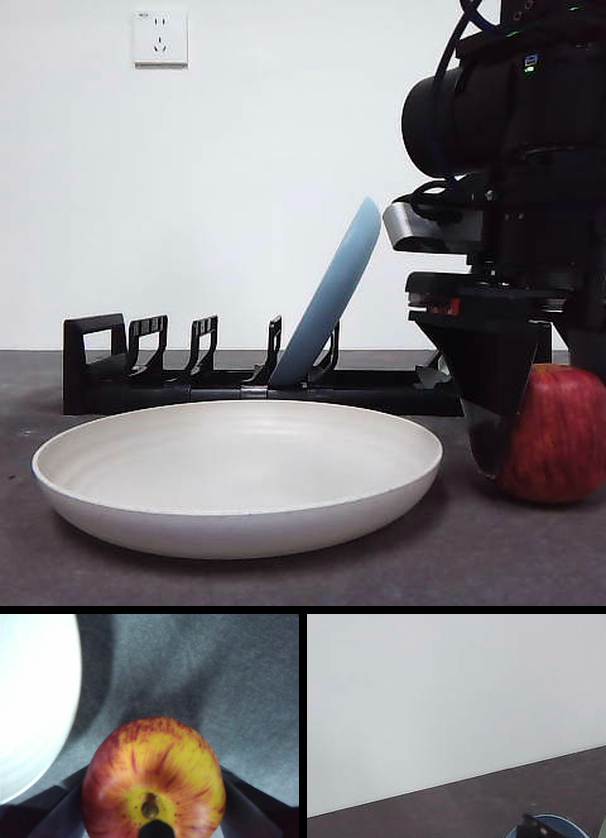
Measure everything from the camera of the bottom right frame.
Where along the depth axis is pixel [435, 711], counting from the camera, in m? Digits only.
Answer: 0.913
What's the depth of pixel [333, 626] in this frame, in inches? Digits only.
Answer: 31.0
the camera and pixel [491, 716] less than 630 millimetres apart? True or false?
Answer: False.
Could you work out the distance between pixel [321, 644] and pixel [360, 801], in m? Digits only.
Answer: 0.313
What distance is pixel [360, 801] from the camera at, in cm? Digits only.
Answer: 91.9
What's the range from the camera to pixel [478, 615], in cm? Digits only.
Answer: 87.8
